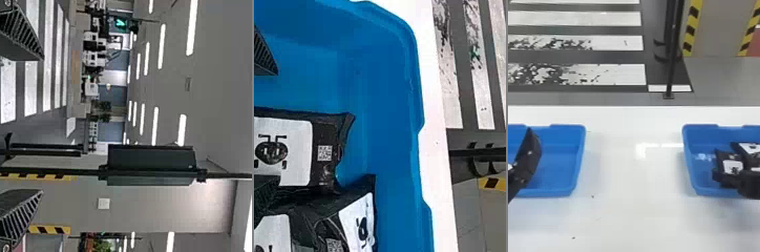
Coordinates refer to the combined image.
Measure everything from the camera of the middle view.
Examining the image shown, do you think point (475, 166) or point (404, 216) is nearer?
point (404, 216)

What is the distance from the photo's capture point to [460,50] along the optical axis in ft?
7.533

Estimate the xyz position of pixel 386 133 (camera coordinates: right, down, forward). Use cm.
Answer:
(0.7, 0.9, 26.8)

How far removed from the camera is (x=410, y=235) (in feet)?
0.797

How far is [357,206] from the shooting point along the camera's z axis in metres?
0.217

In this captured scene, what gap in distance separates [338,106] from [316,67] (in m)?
0.052

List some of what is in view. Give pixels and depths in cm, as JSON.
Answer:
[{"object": "black packets", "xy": [326, 130], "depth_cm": 21.4}]

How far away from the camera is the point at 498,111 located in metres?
2.786

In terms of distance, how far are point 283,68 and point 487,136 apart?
2558 mm

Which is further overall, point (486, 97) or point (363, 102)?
point (486, 97)

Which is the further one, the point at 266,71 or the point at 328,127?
the point at 328,127

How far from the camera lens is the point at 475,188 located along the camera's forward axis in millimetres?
2136

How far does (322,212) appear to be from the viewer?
18.2 cm

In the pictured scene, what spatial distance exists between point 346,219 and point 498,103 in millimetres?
2998

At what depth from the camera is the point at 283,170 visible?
0.181 metres

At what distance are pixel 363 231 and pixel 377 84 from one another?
0.163m

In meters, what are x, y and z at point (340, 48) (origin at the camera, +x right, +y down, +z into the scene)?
(-0.047, -0.092, 0.266)

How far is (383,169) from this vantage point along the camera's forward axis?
10.50 inches
